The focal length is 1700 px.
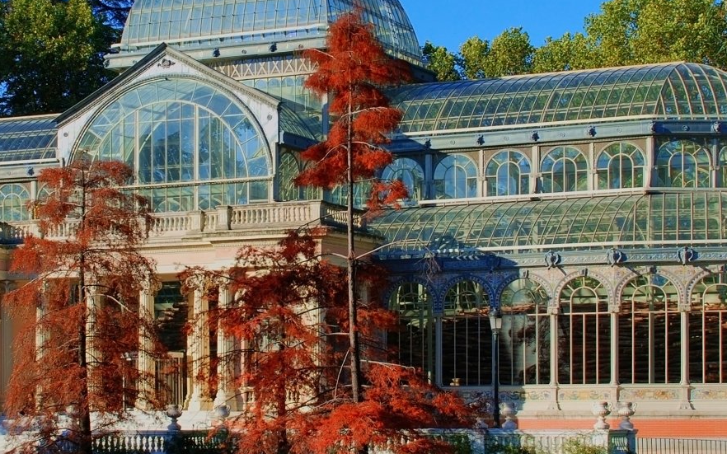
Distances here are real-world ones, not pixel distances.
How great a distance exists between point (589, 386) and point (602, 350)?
1.10 meters

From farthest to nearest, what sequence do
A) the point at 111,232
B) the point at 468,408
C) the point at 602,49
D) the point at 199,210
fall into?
the point at 602,49
the point at 199,210
the point at 111,232
the point at 468,408

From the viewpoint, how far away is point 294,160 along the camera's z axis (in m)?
53.2

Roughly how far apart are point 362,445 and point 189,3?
98.9 ft

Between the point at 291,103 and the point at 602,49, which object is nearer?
the point at 291,103

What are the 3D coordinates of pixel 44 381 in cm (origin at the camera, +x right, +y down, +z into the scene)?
(-711, 344, 3774)

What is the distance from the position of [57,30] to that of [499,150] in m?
29.0

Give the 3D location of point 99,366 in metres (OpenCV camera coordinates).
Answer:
(-5.95, 3.14, 38.11)

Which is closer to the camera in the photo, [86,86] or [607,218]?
[607,218]

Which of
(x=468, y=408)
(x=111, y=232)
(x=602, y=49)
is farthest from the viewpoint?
(x=602, y=49)

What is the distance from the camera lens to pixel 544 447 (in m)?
40.0

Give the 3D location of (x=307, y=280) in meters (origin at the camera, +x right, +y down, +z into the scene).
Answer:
(-1.11, 1.07, 33.79)

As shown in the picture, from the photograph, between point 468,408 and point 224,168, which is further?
point 224,168

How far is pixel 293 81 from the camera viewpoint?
185 feet

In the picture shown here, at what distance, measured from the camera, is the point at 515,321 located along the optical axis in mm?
50227

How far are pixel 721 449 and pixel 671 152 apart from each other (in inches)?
420

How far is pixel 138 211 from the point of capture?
39.5 m

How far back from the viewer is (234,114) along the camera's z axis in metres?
52.4

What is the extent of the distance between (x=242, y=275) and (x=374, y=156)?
457 centimetres

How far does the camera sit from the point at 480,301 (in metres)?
50.6

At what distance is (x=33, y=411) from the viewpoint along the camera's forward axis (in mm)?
38155

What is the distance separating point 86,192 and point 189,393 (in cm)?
1361

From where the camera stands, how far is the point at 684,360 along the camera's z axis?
47766mm
